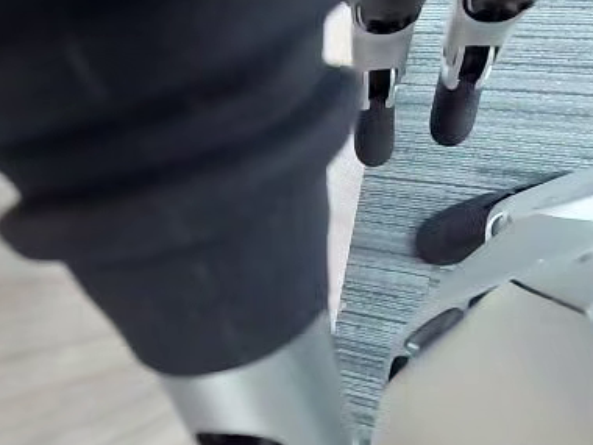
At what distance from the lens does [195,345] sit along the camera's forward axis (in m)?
0.059

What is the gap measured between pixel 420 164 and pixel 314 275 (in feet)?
1.874

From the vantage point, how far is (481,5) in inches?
5.78

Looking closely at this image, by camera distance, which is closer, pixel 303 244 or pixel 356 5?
pixel 303 244

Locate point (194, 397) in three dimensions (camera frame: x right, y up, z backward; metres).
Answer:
(-0.014, -0.024, -0.062)

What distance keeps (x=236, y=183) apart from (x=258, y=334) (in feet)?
0.069

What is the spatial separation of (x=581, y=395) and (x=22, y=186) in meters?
0.083

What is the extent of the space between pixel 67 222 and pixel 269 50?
29 mm

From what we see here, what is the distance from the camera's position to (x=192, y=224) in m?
0.052

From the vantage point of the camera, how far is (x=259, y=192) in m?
0.056

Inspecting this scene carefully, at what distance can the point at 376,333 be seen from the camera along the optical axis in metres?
0.598

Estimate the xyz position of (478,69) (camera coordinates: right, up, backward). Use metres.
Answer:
(0.064, 0.054, -0.179)

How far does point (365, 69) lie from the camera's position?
16.3 cm

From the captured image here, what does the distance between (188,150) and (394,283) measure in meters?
0.572

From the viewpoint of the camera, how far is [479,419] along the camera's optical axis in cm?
10.4

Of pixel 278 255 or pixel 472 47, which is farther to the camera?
pixel 472 47

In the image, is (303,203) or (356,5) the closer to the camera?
(303,203)

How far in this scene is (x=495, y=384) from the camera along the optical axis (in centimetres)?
10.4

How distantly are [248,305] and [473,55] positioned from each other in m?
0.147

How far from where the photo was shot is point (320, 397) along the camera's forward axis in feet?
0.235

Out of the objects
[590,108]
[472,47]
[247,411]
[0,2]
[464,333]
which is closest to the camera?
[0,2]

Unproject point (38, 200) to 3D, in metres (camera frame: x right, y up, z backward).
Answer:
(-0.029, 0.002, -0.052)

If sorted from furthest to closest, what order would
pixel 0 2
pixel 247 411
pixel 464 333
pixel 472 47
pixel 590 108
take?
pixel 590 108 → pixel 472 47 → pixel 464 333 → pixel 247 411 → pixel 0 2
